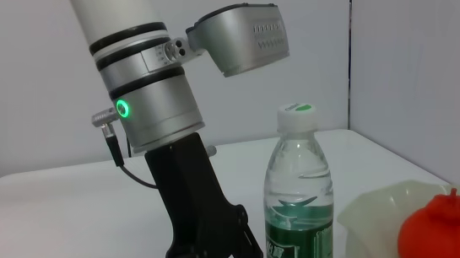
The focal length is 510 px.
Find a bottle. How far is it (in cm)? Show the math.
Pixel: (298, 190)
Edge pixels: (264, 208), (332, 208)
Size in pixels = 332 - 264 = 68 px
Real size: about 5.7 cm
Depth = focal length * real size / size in pixels = 510 * 5.7 / 68 = 42.8 cm
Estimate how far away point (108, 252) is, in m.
0.554
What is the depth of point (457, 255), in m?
0.460
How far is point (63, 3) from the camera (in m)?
0.762
